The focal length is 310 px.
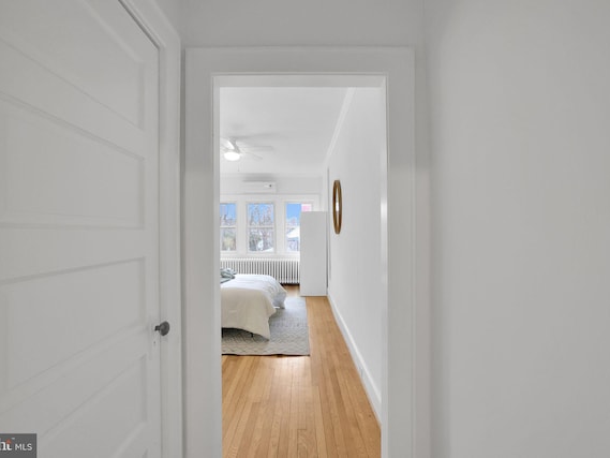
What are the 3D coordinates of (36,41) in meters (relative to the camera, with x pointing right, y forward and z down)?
(-0.58, 0.67, -0.41)

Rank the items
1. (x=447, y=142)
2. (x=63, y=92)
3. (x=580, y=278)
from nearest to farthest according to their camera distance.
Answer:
(x=580, y=278) < (x=63, y=92) < (x=447, y=142)

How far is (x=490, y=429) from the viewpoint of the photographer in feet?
2.95

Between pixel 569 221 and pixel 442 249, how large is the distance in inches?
22.3

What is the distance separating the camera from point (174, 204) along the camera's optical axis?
49.7 inches

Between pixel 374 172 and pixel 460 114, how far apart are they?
1.09 meters

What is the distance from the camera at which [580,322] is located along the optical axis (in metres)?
0.62

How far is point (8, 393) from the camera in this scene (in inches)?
24.2

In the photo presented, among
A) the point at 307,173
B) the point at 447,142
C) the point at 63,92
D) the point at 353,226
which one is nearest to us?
the point at 63,92

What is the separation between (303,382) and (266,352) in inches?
28.5

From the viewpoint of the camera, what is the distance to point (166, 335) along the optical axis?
122cm

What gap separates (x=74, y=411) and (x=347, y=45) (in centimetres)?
157

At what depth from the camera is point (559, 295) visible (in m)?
0.67

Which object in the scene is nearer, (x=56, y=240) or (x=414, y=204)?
(x=56, y=240)

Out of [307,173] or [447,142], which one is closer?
[447,142]

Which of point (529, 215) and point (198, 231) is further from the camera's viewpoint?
point (198, 231)

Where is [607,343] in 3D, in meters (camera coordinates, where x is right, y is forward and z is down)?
(0.55, 0.56, 0.21)

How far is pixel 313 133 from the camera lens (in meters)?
3.95

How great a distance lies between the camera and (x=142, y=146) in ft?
3.54

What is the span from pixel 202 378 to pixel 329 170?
4.22m

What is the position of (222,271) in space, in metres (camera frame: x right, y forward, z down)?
(-1.15, 4.33, 0.60)

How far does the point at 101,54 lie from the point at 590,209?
49.2 inches

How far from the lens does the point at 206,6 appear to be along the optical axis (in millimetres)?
1342
